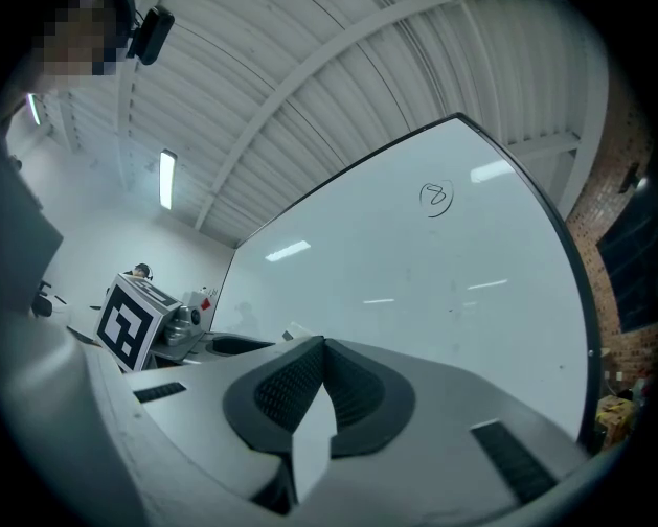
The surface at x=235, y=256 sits 32.2 in from the camera.
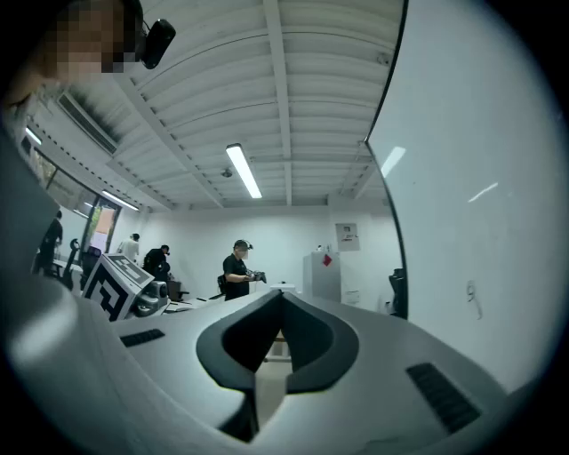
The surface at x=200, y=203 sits 118.7 in from the camera.
